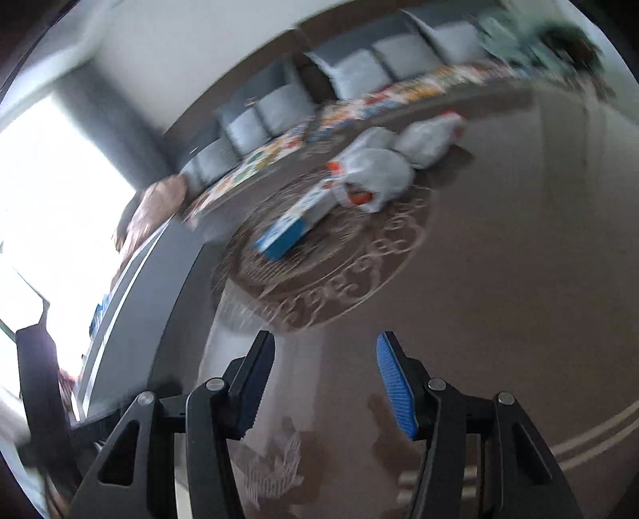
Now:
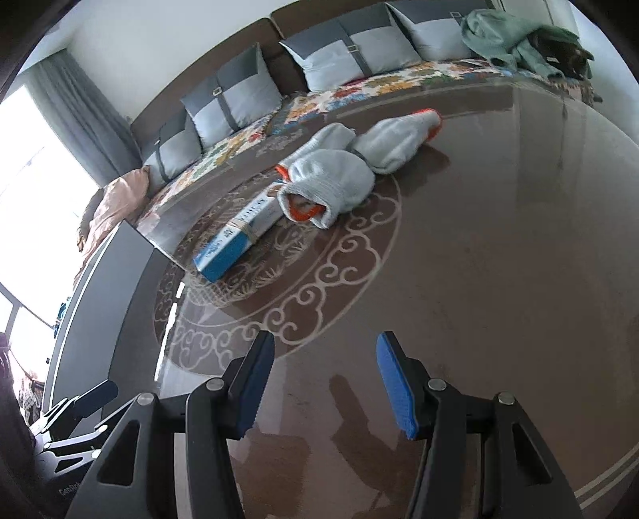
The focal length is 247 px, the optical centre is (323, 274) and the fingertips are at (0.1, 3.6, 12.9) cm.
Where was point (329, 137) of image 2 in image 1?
[372, 138]
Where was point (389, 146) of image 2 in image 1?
[423, 145]
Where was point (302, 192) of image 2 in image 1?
[358, 181]
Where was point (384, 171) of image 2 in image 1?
[420, 167]
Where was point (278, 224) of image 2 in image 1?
[331, 213]
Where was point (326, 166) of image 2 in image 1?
[376, 160]
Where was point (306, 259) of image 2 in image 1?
[359, 238]
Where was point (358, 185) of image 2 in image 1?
[400, 177]
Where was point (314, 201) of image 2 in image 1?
[367, 189]
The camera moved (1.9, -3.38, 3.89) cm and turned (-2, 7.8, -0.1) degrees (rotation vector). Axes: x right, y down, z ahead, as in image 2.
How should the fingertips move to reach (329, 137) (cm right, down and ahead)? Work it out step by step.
Match in image 1: (372, 138)
Lens distortion: too large to triangulate
Estimated depth: about 21.7 cm
Right of the camera: about 0.6 cm
Down from the camera: about -13.5 cm
From the fingertips = (right, down, depth) - fingertips = (0.6, -13.5, 21.7) - (0.1, 3.6, 12.9) = (0.5, -17.1, 8.8) cm
Would the fingertips close on that exact spot? no
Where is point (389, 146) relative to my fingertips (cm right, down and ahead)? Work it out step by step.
Match in image 1: (423, 145)
Lens distortion: too large to triangulate
Estimated depth: about 21.1 cm
Right of the camera: about 6.4 cm
Down from the camera: about -12.4 cm
From the fingertips = (right, down, depth) - fingertips = (6.4, -12.4, 21.1) - (0.1, 3.6, 12.9) = (6.3, -16.0, 8.2) cm
Would the fingertips close on that exact spot? no
